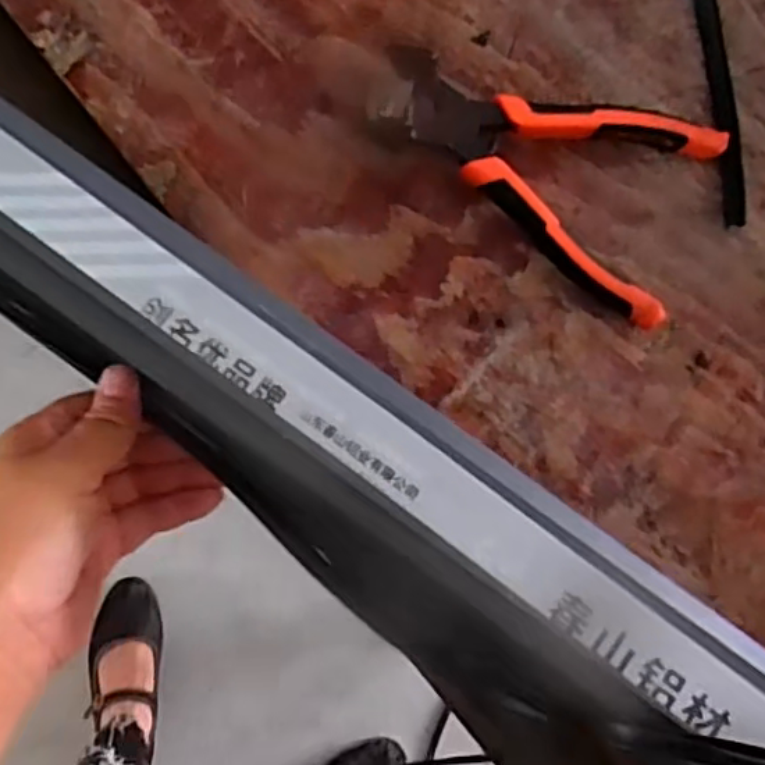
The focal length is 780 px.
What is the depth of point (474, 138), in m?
0.35
